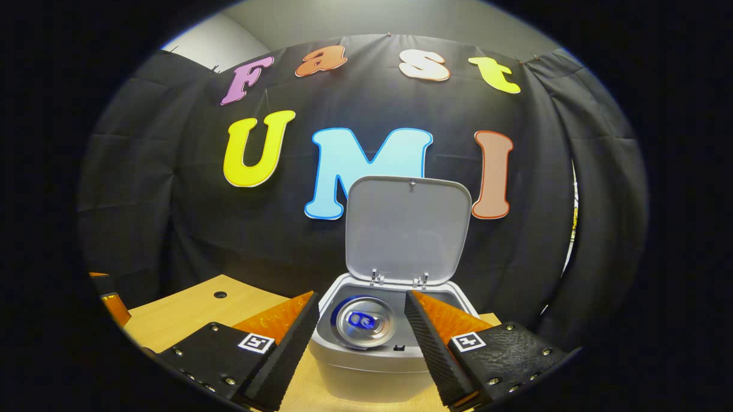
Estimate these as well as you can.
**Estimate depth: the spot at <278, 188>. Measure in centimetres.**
53.8 cm

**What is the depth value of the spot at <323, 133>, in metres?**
0.511 m

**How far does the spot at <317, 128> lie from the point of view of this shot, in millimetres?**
518 mm

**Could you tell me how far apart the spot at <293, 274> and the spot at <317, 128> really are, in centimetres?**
53.5 cm

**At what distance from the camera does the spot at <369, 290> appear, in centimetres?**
30.2 cm

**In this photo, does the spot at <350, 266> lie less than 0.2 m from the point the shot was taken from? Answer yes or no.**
no

